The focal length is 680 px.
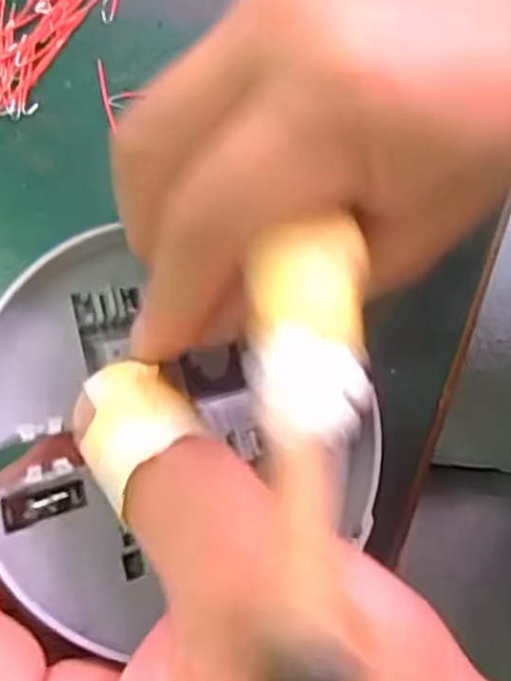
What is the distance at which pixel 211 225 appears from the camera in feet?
0.46

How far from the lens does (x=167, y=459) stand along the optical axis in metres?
0.15

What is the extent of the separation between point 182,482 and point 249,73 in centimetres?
8.4

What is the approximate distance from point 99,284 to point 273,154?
0.08 meters

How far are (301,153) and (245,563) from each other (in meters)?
0.08

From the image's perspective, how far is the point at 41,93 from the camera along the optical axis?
0.31 metres

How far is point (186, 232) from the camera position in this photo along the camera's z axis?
143mm

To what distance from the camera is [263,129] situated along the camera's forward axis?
0.13m

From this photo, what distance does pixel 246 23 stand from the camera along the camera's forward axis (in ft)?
0.47

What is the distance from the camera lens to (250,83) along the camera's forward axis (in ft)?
0.44

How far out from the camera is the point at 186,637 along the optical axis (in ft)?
0.46

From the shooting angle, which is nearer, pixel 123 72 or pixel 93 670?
pixel 93 670

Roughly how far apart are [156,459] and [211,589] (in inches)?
1.05

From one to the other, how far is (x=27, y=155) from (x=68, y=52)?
0.06m

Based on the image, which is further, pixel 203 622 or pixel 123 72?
pixel 123 72

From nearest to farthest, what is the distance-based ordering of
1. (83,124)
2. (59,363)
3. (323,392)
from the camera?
1. (323,392)
2. (59,363)
3. (83,124)

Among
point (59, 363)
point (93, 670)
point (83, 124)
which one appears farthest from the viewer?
point (83, 124)

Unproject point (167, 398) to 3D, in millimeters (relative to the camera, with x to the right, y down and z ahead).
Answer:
(-19, 12, 163)

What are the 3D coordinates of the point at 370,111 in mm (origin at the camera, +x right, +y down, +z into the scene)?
(23, -45, 127)

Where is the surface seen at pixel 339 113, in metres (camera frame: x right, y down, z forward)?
(0.016, -0.045, 0.127)

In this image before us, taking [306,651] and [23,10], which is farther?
[23,10]

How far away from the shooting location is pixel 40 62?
316 mm
